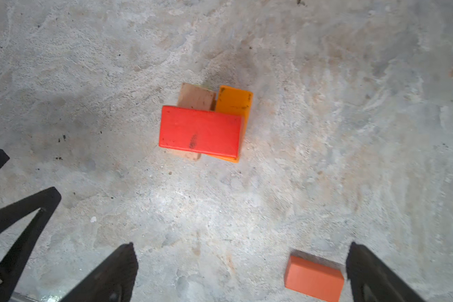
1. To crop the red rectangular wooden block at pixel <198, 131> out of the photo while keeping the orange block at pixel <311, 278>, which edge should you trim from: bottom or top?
top
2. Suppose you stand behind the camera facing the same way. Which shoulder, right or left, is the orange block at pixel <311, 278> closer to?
right
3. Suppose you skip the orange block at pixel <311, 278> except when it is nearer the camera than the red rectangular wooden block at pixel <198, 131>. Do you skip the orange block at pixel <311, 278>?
yes
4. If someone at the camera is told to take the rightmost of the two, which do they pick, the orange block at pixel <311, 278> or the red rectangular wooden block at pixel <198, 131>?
the orange block
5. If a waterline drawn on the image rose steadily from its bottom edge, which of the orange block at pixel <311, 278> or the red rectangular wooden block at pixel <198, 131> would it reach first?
the orange block
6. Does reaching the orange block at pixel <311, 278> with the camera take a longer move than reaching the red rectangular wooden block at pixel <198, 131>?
yes
